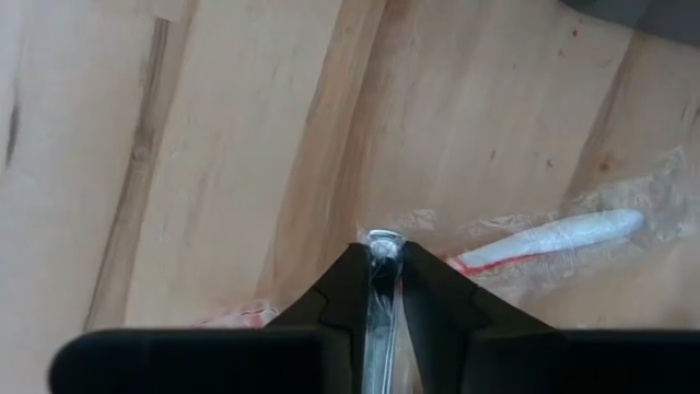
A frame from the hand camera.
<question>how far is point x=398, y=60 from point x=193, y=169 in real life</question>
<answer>0.077 metres</answer>
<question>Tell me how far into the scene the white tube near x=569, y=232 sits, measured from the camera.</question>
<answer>0.124 metres</answer>
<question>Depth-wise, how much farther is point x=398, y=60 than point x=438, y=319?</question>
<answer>0.043 metres</answer>
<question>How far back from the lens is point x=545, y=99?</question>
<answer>0.116 metres</answer>
